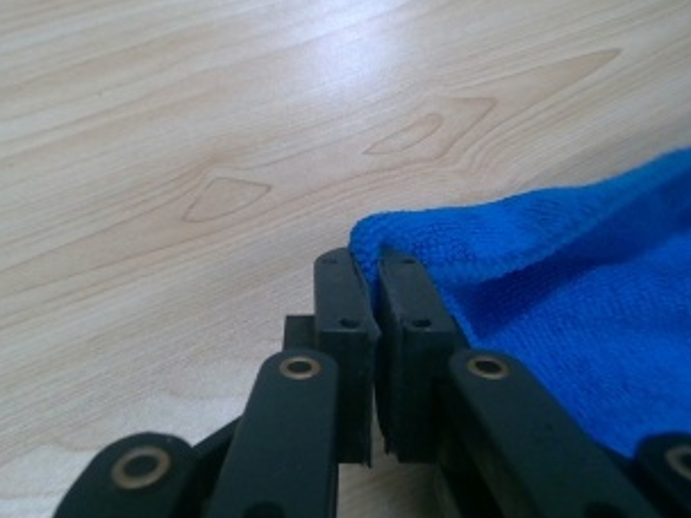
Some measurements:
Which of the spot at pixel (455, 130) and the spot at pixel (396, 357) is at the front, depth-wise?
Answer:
The spot at pixel (396, 357).
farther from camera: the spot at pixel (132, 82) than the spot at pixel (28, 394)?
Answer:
Yep.
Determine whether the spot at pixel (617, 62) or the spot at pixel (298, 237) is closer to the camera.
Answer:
The spot at pixel (298, 237).
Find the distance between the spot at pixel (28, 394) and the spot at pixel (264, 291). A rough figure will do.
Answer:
Roughly 7 cm.
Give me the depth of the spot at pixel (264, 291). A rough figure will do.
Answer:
Roughly 15 cm.
